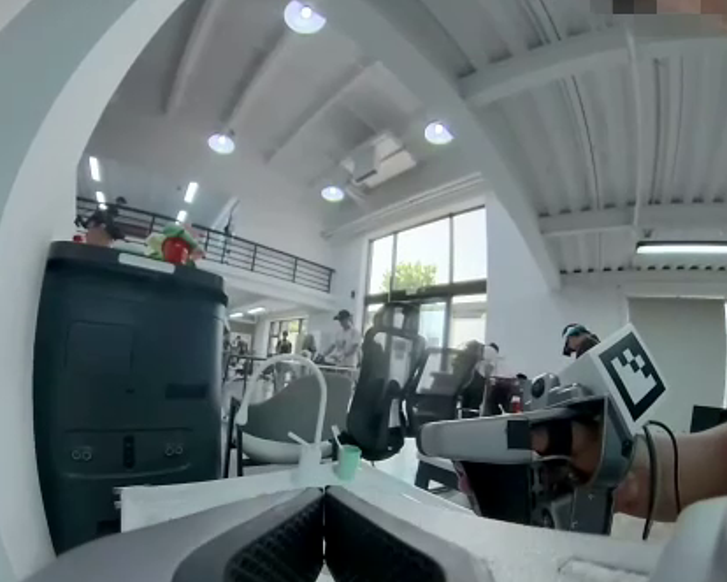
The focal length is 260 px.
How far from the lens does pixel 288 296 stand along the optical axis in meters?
7.197

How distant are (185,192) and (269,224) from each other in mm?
2245

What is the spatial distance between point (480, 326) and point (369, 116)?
461.7cm

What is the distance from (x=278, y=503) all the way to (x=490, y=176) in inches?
101.56

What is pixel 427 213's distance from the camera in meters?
6.706

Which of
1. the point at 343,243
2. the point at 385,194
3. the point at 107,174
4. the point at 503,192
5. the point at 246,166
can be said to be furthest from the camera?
the point at 343,243

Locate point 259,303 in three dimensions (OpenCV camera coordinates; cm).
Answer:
(-283.6, 27.0, 691.3)

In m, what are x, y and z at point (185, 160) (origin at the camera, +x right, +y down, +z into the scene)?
(-3.710, -3.046, 4.954)

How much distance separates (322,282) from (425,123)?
16.185ft

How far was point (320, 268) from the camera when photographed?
802.3 centimetres

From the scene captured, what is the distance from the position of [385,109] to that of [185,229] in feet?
17.613

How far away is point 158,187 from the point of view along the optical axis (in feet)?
15.959

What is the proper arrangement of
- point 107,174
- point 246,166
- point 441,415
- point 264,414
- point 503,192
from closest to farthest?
point 264,414 < point 441,415 < point 503,192 < point 107,174 < point 246,166

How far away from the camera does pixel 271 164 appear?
248.87 inches

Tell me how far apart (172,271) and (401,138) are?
19.593 feet

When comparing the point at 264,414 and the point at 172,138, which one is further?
the point at 172,138

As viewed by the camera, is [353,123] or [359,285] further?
[359,285]

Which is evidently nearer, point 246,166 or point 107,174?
point 107,174

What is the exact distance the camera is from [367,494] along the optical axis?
0.595 m

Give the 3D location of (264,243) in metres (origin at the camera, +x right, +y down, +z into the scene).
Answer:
(-2.569, -1.323, 6.790)

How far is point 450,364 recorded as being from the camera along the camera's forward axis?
6.157 ft

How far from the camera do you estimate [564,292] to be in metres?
4.004

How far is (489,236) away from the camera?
5229 millimetres
